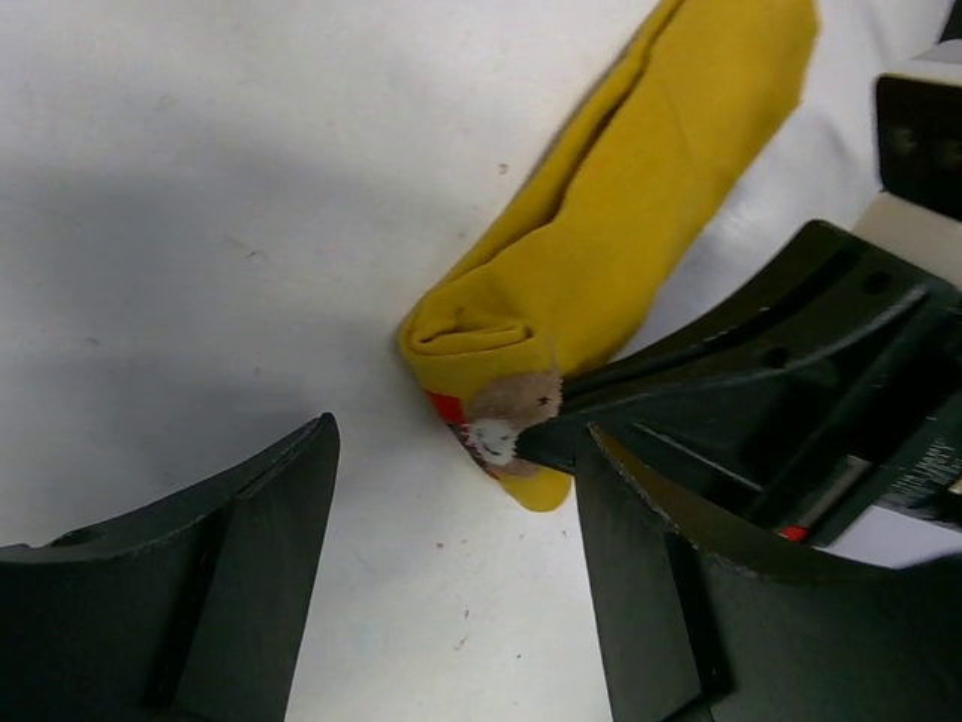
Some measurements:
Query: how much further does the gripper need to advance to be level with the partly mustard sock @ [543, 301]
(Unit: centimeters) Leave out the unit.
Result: 5
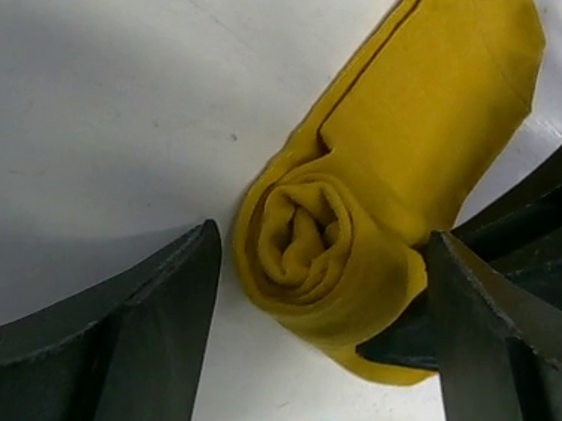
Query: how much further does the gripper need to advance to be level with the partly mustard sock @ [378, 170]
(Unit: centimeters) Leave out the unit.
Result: 3
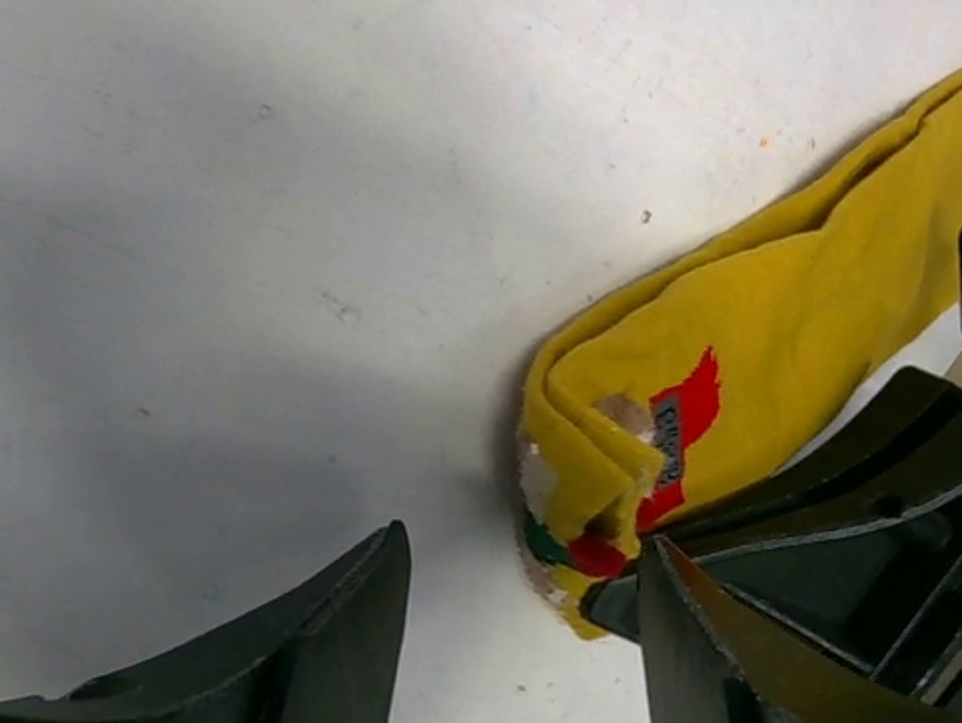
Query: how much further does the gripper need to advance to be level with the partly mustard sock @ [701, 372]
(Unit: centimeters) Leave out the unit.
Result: 6
